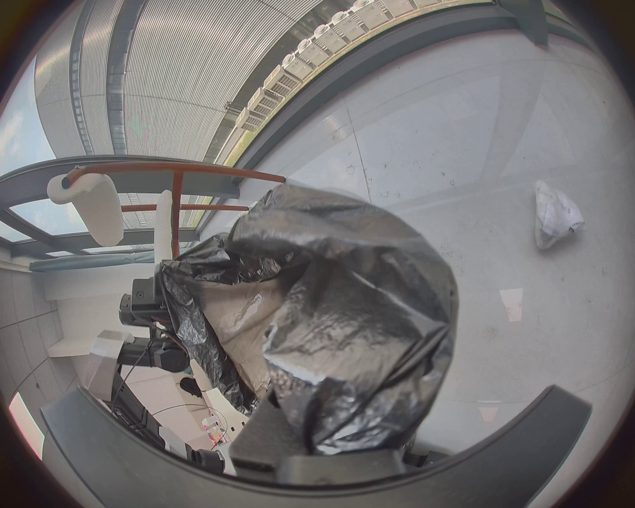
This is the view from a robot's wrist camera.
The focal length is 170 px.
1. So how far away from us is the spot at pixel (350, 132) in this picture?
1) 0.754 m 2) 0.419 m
2) 0.419 m
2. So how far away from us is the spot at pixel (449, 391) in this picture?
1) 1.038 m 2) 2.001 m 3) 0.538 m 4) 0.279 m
4) 0.279 m
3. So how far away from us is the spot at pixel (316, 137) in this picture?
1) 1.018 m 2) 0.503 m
2) 0.503 m
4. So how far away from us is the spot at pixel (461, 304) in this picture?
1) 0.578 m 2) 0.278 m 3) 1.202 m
2) 0.278 m
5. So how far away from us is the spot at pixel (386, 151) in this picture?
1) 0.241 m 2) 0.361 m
2) 0.361 m
